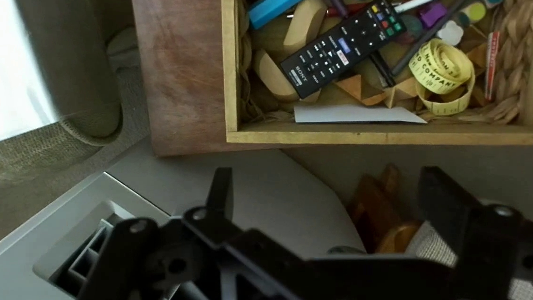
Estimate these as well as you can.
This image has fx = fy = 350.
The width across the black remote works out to 45 mm.
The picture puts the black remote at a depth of 362 mm.
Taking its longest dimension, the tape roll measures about 87 mm.
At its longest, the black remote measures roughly 129 mm.
